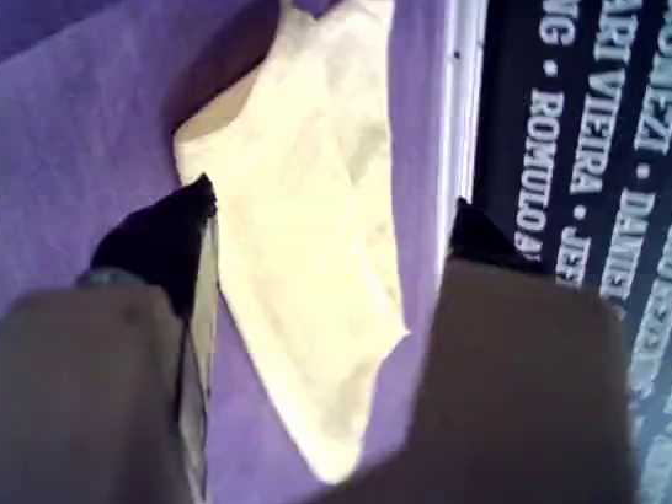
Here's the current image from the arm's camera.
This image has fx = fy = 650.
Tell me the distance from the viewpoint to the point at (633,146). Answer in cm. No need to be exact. Roughly 56cm
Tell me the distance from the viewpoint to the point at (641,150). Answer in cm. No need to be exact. Roughly 56cm
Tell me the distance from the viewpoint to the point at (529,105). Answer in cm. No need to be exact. Roughly 57cm
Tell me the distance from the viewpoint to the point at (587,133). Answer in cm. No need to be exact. Roughly 57cm
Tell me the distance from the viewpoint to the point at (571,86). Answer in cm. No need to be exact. Roughly 55cm
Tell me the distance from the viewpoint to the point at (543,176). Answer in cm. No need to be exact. Roughly 61cm
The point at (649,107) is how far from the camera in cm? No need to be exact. Roughly 53cm
